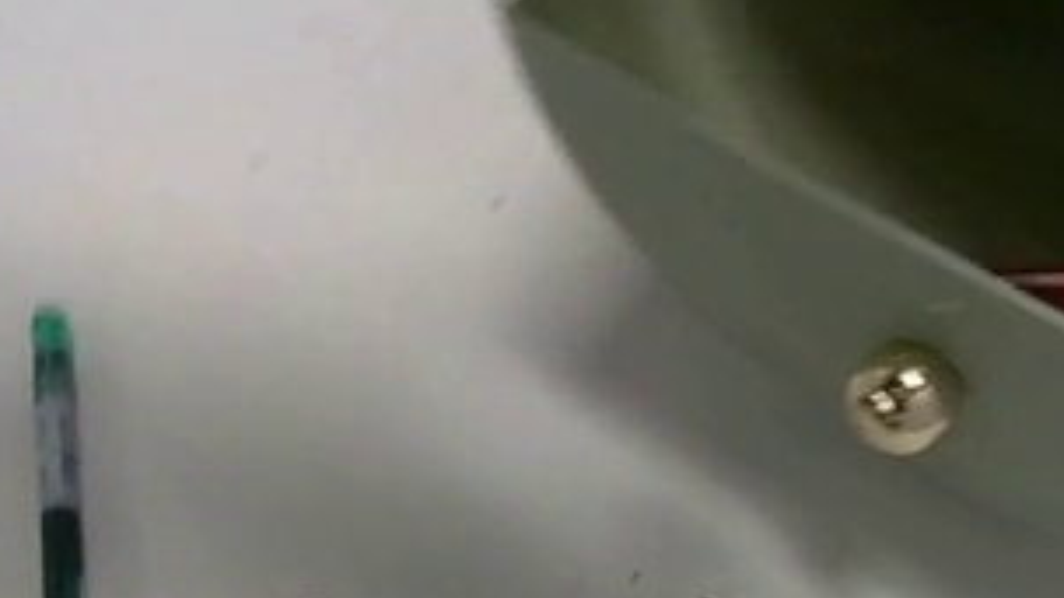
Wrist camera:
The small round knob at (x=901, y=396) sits 27 centimeters from the camera.
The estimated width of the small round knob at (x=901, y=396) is 2 centimeters.
